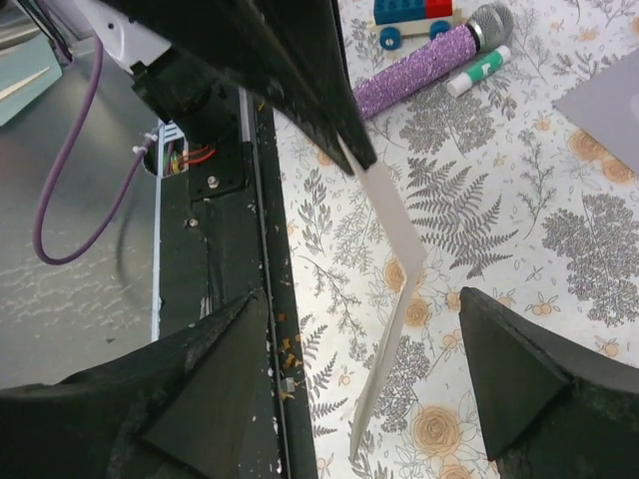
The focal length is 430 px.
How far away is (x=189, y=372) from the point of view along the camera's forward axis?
0.086 metres

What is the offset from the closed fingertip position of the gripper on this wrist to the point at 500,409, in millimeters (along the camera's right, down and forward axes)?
(29, 21, -48)

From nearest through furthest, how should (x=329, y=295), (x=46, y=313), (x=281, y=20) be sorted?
(x=281, y=20), (x=329, y=295), (x=46, y=313)

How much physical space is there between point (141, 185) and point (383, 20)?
371 mm

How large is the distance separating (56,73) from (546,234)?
30.24 inches

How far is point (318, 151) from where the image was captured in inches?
20.53

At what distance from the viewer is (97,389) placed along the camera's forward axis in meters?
0.067

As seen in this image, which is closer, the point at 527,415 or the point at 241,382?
the point at 527,415

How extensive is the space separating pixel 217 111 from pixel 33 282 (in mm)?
306

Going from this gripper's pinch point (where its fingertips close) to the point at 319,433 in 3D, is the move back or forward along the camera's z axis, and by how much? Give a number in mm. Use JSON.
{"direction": "forward", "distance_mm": 236}

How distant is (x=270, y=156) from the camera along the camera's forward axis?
54.2 centimetres

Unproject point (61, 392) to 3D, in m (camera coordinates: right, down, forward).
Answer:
(-0.037, 0.022, 0.065)

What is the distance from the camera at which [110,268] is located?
0.532 meters

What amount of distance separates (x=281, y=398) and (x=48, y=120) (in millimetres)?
567

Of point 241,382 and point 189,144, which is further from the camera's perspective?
point 189,144

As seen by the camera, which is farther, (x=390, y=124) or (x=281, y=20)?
(x=390, y=124)

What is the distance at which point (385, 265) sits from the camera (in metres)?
0.434

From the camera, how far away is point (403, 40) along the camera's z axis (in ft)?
1.823

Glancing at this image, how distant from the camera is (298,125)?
0.132 m

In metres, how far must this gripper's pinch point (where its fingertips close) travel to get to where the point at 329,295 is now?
0.292

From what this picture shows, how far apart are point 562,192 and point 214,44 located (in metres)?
0.405

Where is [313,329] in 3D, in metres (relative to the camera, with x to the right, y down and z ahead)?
(-0.005, 0.089, 0.428)

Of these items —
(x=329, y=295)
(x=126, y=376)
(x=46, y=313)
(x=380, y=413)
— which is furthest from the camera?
(x=46, y=313)

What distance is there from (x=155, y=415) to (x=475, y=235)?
15.44 inches

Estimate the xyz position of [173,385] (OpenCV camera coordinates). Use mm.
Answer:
(-26, 26, 80)

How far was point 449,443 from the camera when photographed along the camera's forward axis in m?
0.350

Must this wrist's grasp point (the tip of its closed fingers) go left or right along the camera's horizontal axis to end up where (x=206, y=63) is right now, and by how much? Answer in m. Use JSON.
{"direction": "left", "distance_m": 0.043}
